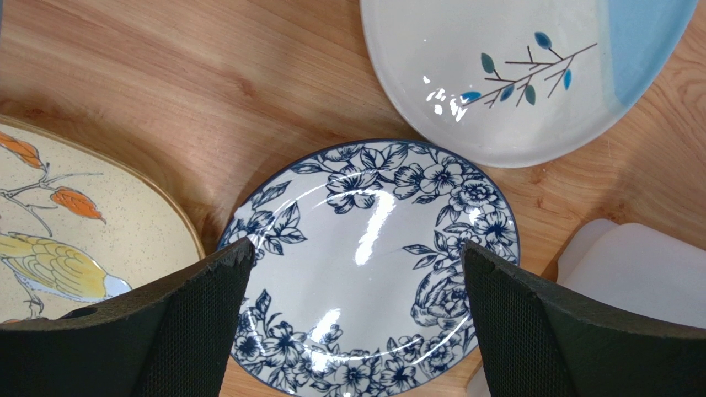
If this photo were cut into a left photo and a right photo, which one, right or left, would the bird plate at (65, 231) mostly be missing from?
right
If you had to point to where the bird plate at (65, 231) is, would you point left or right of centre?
left
